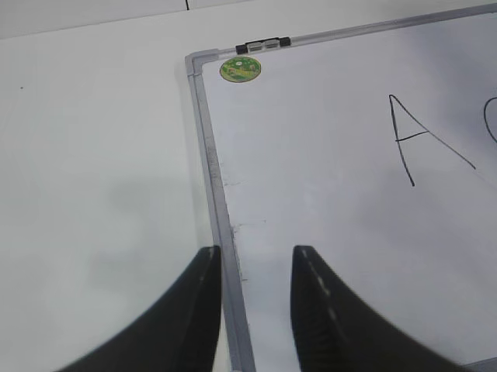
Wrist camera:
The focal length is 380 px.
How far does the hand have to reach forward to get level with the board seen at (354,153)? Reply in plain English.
Roughly 278 mm.
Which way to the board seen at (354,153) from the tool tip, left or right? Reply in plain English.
Hmm, right.
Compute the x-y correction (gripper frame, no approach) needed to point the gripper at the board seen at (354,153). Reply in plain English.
It's 105 mm to the right and 47 mm down in the gripper's frame.
